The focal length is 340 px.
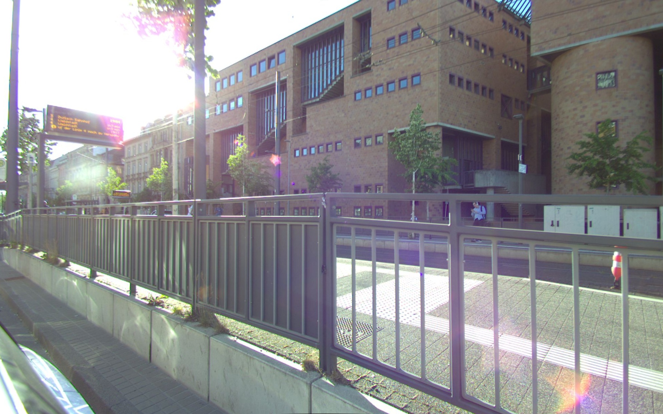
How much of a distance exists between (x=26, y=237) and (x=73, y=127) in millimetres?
2714

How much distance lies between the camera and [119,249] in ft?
13.1

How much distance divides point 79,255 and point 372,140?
28.3 metres

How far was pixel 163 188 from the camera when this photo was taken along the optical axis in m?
29.7

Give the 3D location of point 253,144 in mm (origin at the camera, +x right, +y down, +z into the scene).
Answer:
(-9546, -7791, 44964)

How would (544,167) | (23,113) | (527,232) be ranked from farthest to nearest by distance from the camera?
1. (544,167)
2. (23,113)
3. (527,232)

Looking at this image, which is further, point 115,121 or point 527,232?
point 527,232

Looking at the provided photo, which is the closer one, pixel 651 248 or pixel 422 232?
pixel 651 248

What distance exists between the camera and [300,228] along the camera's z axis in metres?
19.9

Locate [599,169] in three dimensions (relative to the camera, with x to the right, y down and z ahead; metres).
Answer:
(15.26, -1.95, 19.23)

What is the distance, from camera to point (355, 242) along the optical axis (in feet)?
45.6

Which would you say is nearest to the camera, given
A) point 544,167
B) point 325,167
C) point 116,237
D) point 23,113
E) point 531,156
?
point 116,237

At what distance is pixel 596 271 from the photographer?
8323mm

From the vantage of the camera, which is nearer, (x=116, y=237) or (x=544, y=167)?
(x=116, y=237)

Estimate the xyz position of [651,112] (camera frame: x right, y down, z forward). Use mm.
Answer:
(21544, -5978, 22819)

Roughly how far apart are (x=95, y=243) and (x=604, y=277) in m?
9.28

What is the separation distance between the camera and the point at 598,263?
8.85 meters

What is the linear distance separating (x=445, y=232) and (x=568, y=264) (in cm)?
555

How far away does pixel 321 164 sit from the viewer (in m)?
30.9

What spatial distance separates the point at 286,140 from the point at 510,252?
31.9 m

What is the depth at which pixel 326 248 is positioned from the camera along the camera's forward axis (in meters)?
13.7

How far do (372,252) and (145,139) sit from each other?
217ft

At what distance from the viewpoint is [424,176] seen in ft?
82.5
